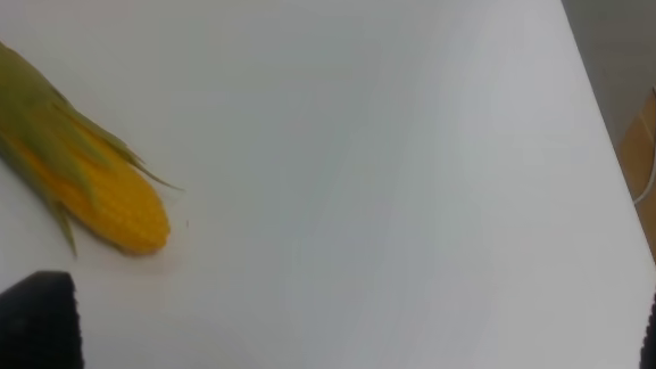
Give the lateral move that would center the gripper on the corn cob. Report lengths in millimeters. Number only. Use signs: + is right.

-159

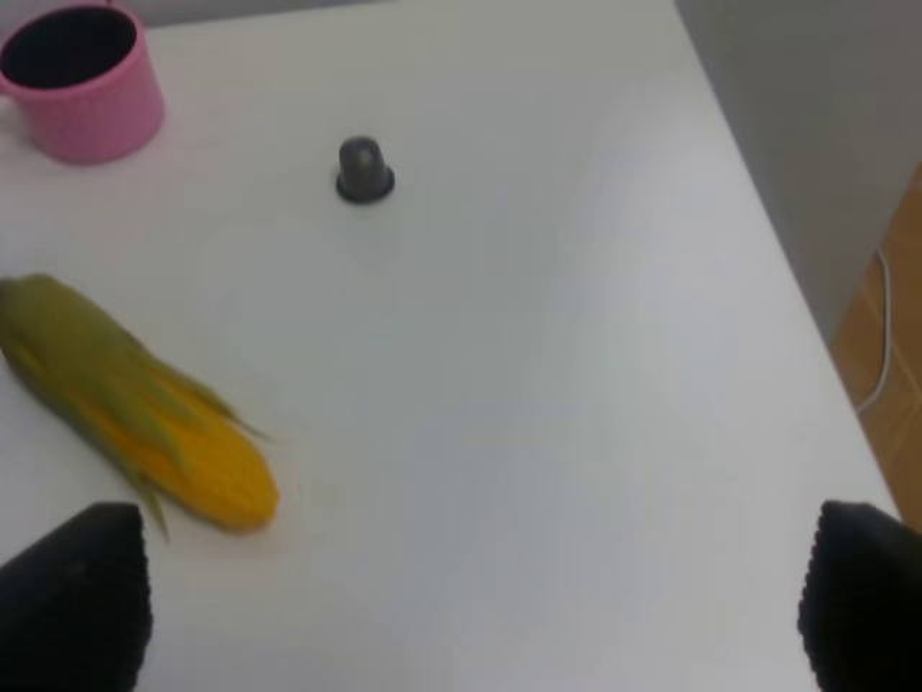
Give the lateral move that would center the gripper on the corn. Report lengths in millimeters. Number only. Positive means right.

-138

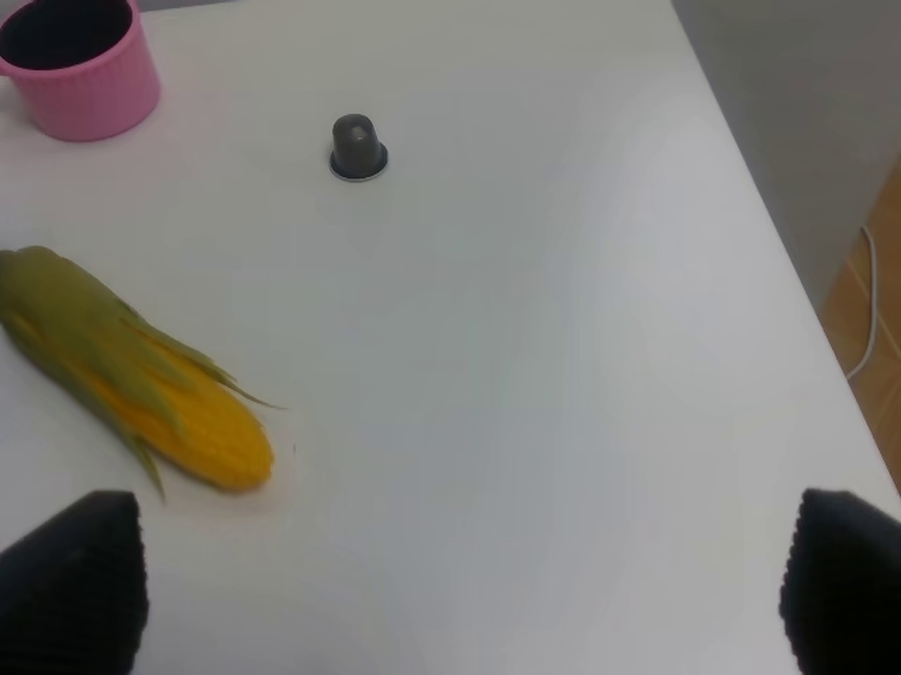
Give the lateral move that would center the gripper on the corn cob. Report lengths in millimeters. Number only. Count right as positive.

-149

